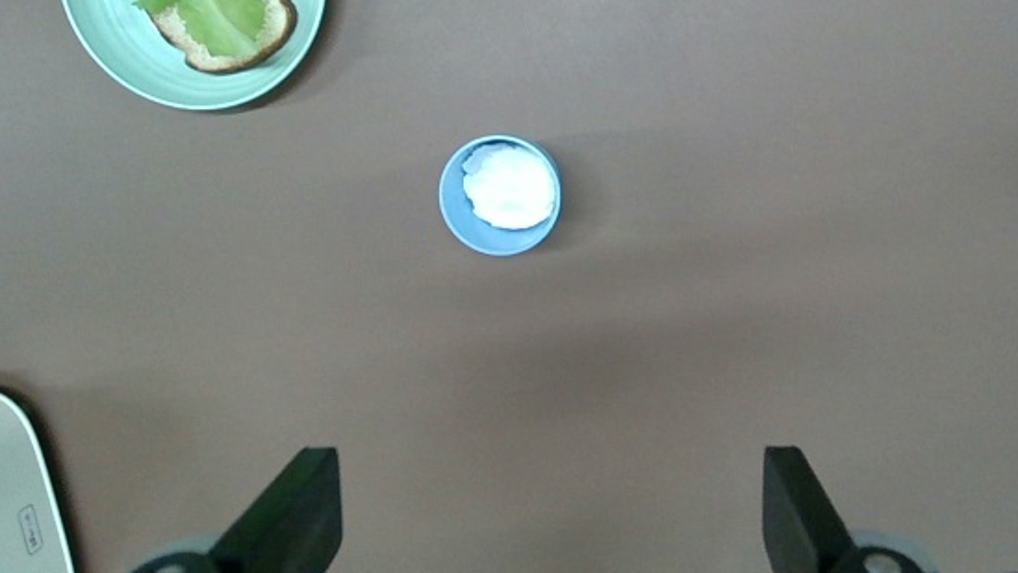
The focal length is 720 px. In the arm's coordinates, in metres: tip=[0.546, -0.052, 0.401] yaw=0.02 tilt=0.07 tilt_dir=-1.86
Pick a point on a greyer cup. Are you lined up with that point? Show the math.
Greyer cup: pixel (503, 191)
Spot straight below the gripper: (597, 188)
Error right in the image ≈ -0.068 m
Error up in the image ≈ 0.005 m
Image right, in the arm's axes = (cos(yaw), sin(yaw)) = (cos(0.02), sin(0.02)) = (1.000, 0.020)
Image up, in the arm's axes = (-sin(yaw), cos(yaw)) = (-0.020, 1.000)
Move = error right × image right + error up × image up = -0.068 × (1.000, 0.020) + 0.005 × (-0.020, 1.000) = (-0.068, 0.004) m
Goal = tip + move = (0.546, -0.052) + (-0.068, 0.004) = (0.478, -0.048) m
Distance to move = √((-0.068)² + 0.004²) = 0.068 m
Lined up (within 0.02 m)? 0.068 ≥ 0.02, so no
